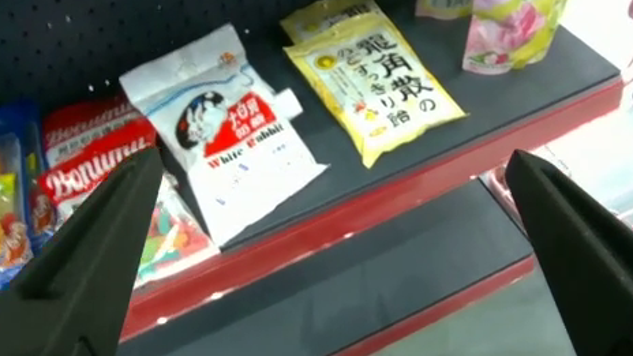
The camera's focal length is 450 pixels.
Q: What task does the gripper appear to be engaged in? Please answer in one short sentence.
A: The gripper appears to be approaching a shelf of packaged goods, possibly to pick one up.
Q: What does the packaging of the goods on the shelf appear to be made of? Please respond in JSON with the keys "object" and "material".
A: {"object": "packaging of the goods", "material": "flexible plastic film"}
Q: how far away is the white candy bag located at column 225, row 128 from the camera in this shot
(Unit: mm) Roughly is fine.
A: about 469 mm
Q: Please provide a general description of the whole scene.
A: The photo shows a dark shelf with a red front edge, holding several colourful packets in front of a perforated black back panel. Two dark gripper fingers extend into view from the left and right sides. Below the packets is another dark surface with a red edge, and a pale floor is visible at the lower right.
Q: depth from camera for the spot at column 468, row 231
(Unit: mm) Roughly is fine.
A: about 866 mm
